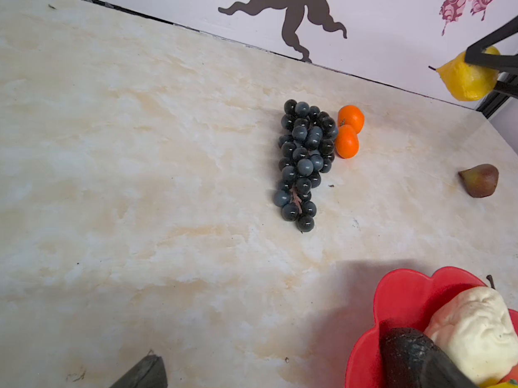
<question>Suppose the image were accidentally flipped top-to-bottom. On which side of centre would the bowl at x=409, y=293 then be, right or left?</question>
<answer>Right</answer>
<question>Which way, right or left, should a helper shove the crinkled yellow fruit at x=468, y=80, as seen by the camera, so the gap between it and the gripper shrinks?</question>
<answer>Left</answer>
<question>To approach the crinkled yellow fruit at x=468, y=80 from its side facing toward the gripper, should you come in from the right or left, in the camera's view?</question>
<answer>Left</answer>
